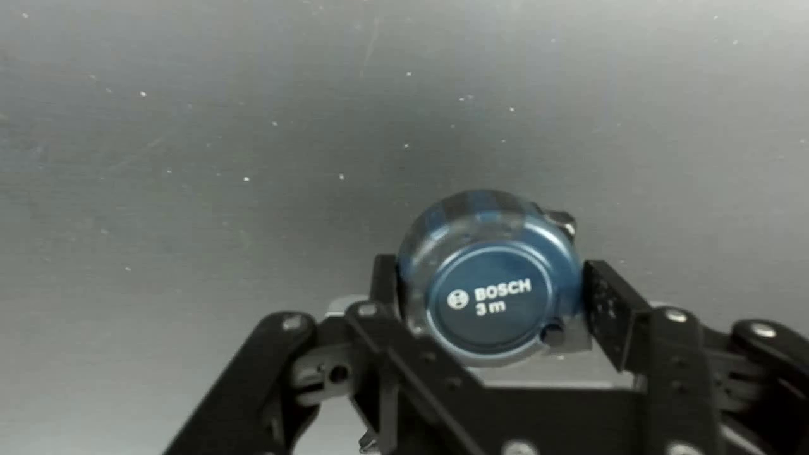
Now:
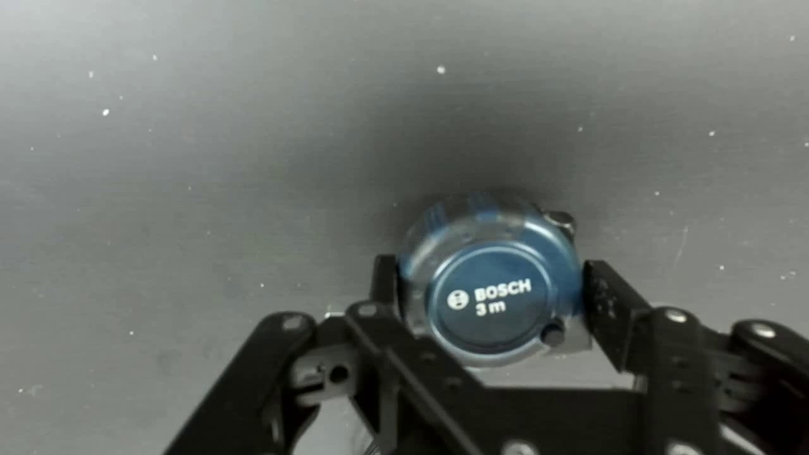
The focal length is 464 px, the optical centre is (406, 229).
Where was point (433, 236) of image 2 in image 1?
moved
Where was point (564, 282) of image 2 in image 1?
moved
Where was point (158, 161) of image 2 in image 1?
out of view
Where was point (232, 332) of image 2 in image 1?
out of view
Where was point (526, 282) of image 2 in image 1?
moved
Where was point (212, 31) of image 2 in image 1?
out of view
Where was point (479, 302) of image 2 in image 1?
moved
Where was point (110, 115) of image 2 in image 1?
out of view
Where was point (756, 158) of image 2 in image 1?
out of view
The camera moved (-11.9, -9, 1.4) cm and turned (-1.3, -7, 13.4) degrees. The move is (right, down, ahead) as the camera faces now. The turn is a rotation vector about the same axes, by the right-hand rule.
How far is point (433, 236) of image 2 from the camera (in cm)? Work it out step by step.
Match in image 1: it moved, so can't triangulate
Estimated depth ≈ 13.9 cm
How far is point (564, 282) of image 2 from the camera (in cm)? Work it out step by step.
Match in image 1: it moved, so can't triangulate
Estimated depth ≈ 14.2 cm
